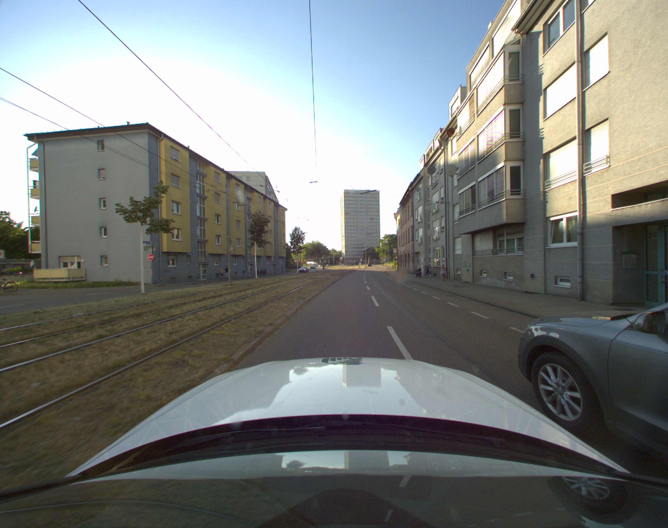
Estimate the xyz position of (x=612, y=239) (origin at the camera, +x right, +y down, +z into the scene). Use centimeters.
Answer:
(881, -74, 803)

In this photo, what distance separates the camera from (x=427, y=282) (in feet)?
65.7

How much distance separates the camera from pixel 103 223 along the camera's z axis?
79.8ft

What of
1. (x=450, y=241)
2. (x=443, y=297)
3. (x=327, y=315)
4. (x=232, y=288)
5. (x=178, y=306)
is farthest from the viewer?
(x=450, y=241)

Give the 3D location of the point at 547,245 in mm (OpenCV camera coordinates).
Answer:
(8977, -712, 10773)

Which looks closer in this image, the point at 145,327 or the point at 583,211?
the point at 145,327

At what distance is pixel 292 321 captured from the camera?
6.69 meters

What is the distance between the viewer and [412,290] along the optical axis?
48.9 ft

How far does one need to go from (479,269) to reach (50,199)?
39902 mm

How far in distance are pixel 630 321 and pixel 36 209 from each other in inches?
1615

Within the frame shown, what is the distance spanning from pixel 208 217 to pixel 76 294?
55.9 feet

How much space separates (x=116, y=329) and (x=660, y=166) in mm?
13822

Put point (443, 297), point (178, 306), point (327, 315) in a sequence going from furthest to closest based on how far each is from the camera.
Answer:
point (443, 297) → point (178, 306) → point (327, 315)

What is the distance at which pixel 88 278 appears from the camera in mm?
24575

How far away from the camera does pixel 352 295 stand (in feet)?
41.1

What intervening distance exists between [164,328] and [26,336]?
2504mm

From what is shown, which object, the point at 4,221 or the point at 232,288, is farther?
the point at 4,221

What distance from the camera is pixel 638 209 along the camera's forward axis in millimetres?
7210

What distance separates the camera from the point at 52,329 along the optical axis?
5.43m

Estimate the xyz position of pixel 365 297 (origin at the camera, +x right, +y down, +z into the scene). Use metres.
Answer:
(1.24, 1.59, 11.47)

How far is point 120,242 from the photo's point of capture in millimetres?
24085

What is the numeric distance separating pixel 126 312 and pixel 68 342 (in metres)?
3.62
